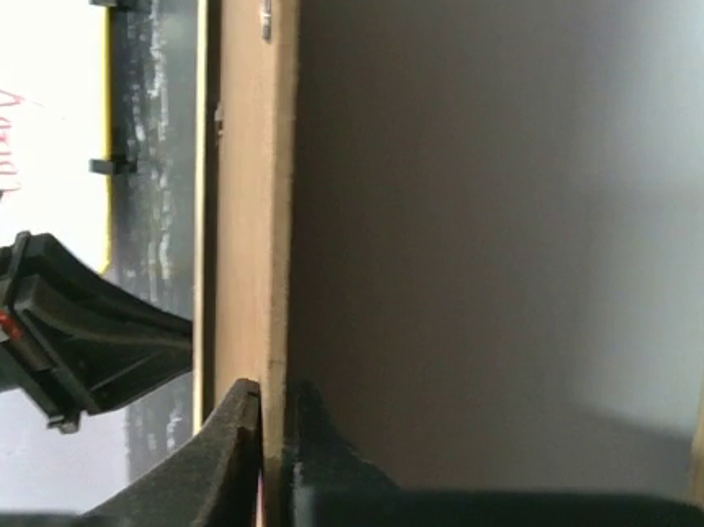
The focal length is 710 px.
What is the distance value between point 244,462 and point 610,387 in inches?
3.79

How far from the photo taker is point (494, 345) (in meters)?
0.193

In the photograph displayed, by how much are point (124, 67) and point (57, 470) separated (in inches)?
18.67

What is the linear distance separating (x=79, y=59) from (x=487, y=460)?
23.53 inches

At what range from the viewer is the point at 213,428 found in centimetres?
10.9

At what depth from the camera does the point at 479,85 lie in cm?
19.3

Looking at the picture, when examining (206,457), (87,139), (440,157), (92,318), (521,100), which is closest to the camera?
(206,457)

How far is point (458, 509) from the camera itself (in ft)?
0.107

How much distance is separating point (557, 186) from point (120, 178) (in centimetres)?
63.9

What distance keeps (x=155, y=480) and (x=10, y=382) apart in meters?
0.347

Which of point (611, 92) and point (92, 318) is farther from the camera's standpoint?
point (92, 318)

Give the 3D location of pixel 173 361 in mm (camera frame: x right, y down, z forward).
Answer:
(-107, 59, 416)

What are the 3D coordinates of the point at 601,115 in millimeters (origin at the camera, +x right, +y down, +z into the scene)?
(53, -31, 156)

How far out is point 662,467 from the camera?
0.479 ft

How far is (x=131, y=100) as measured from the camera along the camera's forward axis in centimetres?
66.9

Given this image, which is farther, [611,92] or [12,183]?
[12,183]

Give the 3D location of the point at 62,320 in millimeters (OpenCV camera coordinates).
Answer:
(-156, 31, 371)

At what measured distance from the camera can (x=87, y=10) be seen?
646 millimetres

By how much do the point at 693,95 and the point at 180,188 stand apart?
41.8 centimetres

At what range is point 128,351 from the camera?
1.314ft

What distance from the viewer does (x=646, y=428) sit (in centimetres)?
14.9

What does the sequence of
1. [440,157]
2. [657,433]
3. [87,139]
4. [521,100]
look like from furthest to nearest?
1. [87,139]
2. [440,157]
3. [521,100]
4. [657,433]

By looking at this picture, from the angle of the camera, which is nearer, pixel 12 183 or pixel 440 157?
pixel 440 157
